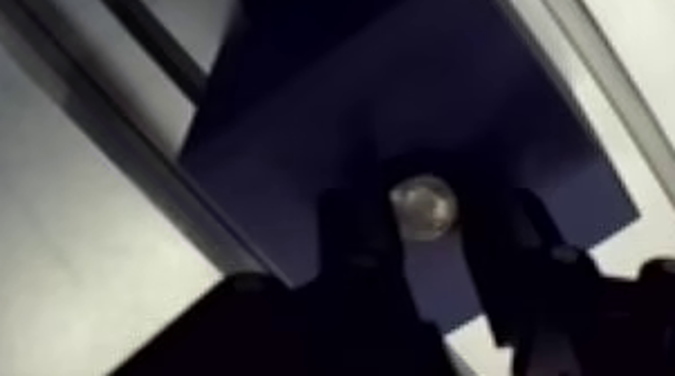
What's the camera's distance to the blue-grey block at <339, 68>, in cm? 17.3 centimetres
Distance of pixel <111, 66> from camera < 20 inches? yes
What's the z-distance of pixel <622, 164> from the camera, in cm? 26.0 centimetres
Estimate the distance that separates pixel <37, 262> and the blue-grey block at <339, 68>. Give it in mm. 145 millimetres
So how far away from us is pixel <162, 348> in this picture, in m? 0.116 metres
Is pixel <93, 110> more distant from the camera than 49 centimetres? no
